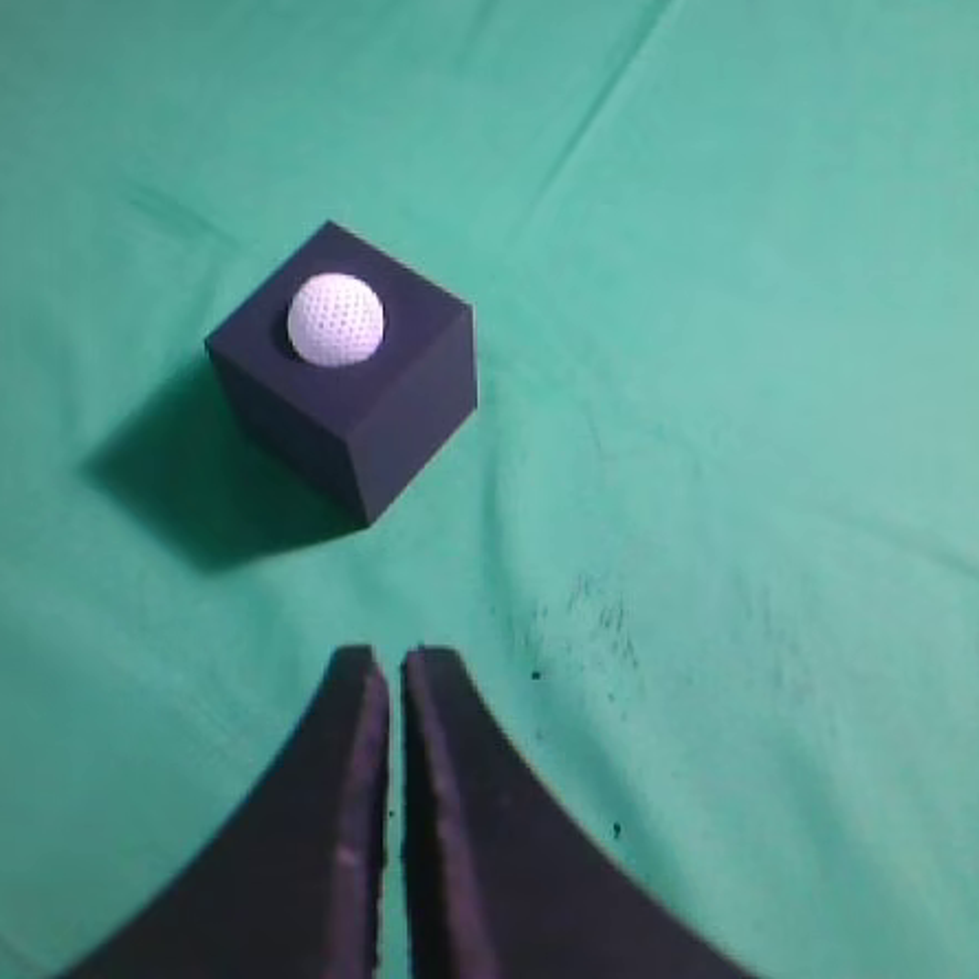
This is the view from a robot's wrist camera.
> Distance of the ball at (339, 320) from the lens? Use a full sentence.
Along the camera's viewing axis, the ball at (339, 320) is 17.2 in out.
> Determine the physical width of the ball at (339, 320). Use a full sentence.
The physical width of the ball at (339, 320) comes out to 1.6 in.
